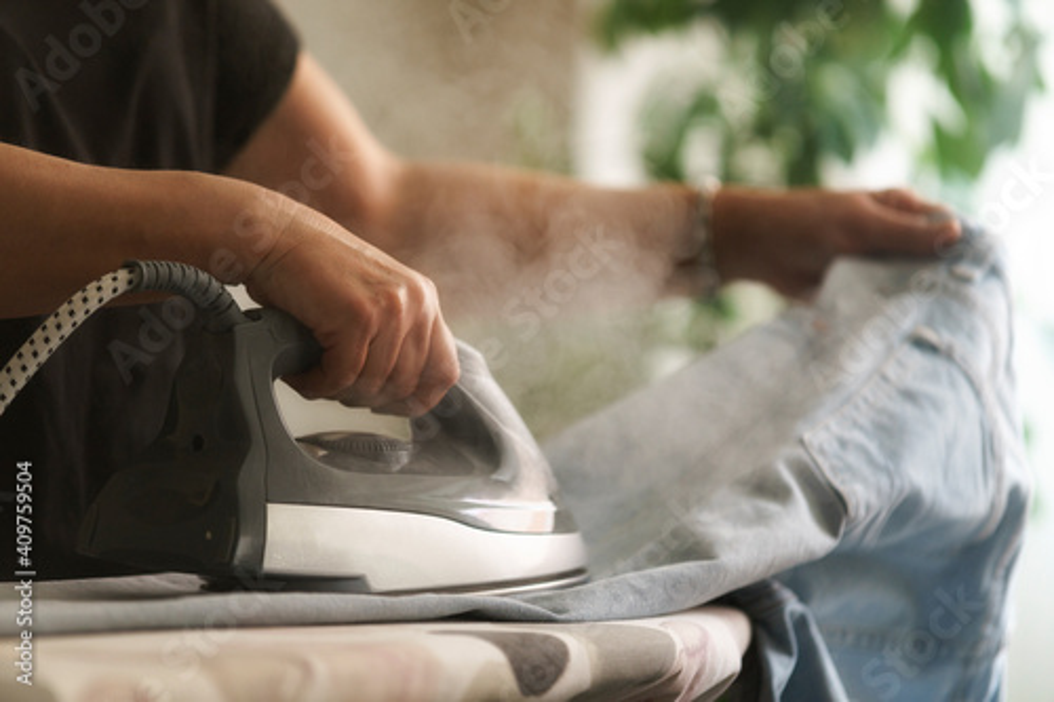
<question>From this photo, how wide is the steam iron @ (334, 488)? Use a full sentence.</question>
<answer>The true width of the steam iron @ (334, 488) is 13.4 cm.</answer>
<question>Now find how far the steam iron @ (334, 488) is from the blue jeans @ (835, 483). Use a full sentence.</question>
<answer>The blue jeans @ (835, 483) and the steam iron @ (334, 488) sit about 33.9 cm from each other.</answer>
<question>Which of these is closer to the viewer: the blue jeans @ (835, 483) or the steam iron @ (334, 488)? Use a full sentence.</question>
<answer>Measured from the camera, the closer of the blue jeans @ (835, 483) and the steam iron @ (334, 488) is the steam iron.</answer>
